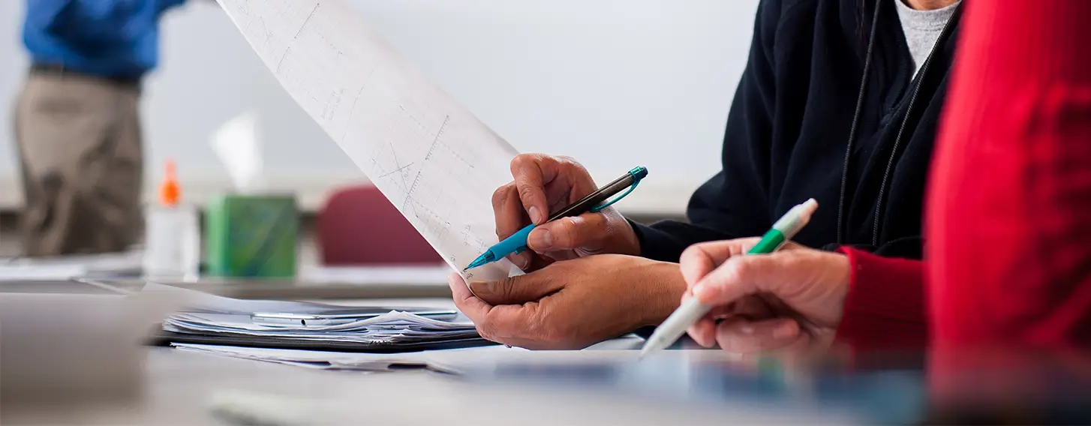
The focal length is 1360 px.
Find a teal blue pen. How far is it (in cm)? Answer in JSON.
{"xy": [569, 211], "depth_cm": 98.7}
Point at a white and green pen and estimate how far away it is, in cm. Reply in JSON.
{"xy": [701, 310], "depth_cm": 72.2}
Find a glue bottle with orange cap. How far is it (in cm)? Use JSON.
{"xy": [172, 233], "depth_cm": 163.8}
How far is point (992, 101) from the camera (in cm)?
65.4
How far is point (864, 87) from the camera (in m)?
1.136
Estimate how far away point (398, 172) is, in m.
0.887
